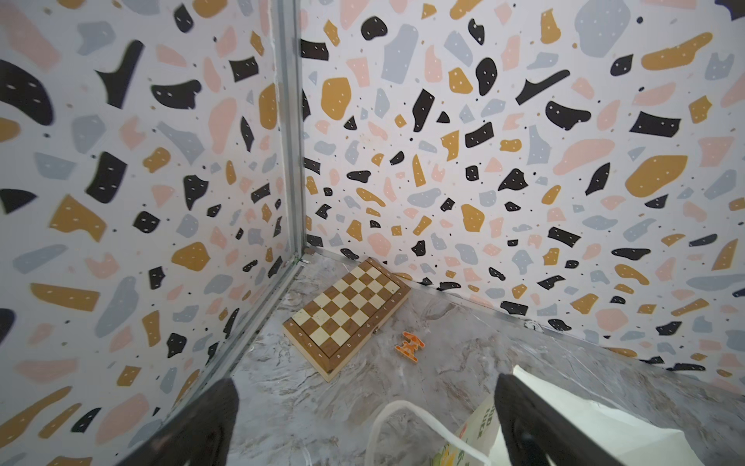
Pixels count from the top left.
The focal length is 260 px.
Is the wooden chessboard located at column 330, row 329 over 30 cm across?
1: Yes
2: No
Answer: 2
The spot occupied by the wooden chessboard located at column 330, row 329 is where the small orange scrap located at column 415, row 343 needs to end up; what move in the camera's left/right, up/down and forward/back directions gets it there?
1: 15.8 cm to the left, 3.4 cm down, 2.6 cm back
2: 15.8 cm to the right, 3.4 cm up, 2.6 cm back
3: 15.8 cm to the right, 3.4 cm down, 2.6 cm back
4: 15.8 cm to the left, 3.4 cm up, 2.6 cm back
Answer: 4
